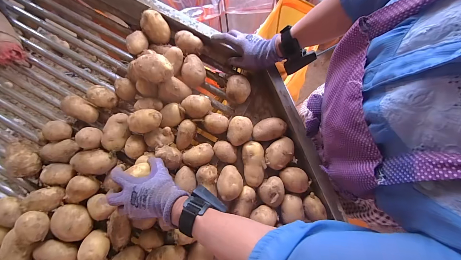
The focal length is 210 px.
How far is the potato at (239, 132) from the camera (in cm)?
48.7
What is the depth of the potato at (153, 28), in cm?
51.7
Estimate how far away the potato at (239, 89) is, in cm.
51.1
